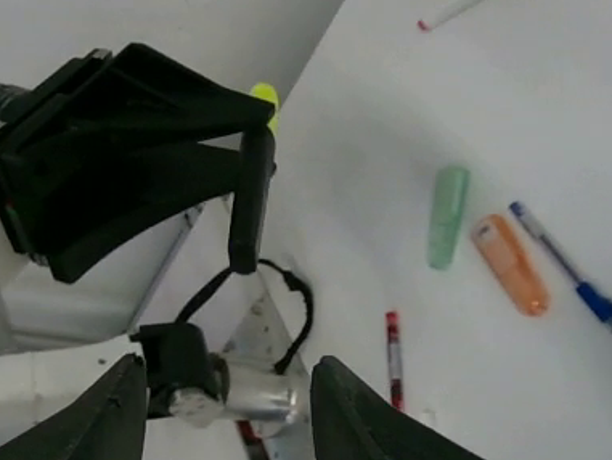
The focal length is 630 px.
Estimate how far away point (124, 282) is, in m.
0.996
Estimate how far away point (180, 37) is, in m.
0.758
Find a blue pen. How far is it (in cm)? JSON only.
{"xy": [603, 306], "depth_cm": 40.0}
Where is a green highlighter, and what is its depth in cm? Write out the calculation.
Location: (452, 177)
Edges: (437, 269), (455, 166)
Size in the image = √((455 - 437)² + (269 - 166)²) = 105 px
Real size ≈ 8.5 cm
Depth = focal length × real size / size in the image = 630 × 8.5 / 105 = 51.0 cm
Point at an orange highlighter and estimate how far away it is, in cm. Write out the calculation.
Location: (495, 240)
Edges: (482, 219), (543, 312)
Size in the image = √((543 - 482)² + (312 - 219)²) = 111 px
Real size ≈ 8.3 cm
Depth = focal length × real size / size in the image = 630 × 8.3 / 111 = 47.1 cm
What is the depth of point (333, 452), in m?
0.111
